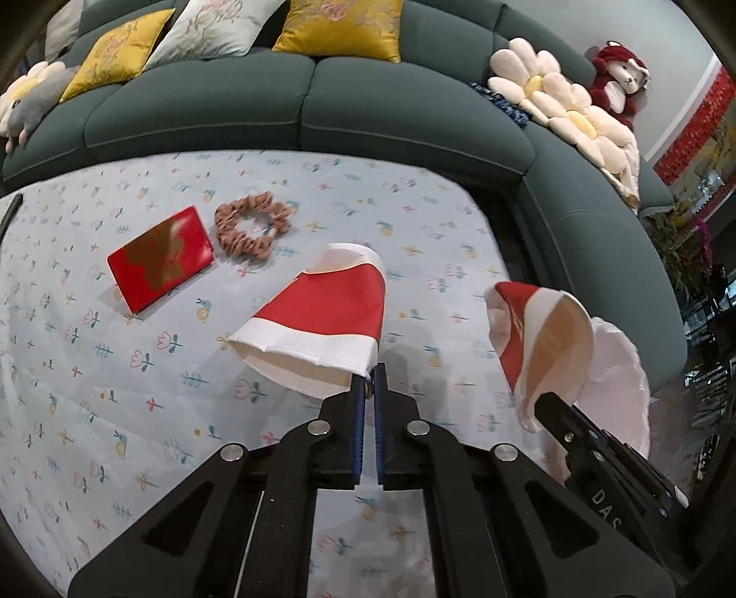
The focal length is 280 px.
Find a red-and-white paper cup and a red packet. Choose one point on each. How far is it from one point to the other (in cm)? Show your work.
Red-and-white paper cup: at (315, 335), depth ≈ 13.3 cm
Red packet: at (175, 250), depth ≈ 19.1 cm
Gap across the image ≈ 14.5 cm
Depth gap = 19.1 − 13.3 = 5.8 cm
Total distance = √(gap across the image² + depth gap²) = √(14.5² + 5.8²) = 15.6 cm
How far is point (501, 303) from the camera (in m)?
0.172
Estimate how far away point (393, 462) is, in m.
0.070
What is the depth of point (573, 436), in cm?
10.1
